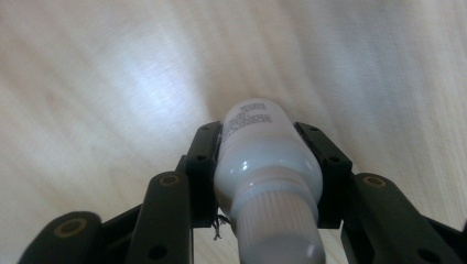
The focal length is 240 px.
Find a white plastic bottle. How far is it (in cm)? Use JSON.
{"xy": [268, 178], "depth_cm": 6.3}
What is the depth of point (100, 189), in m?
0.133
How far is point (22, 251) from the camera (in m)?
0.148
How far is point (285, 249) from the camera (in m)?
0.051
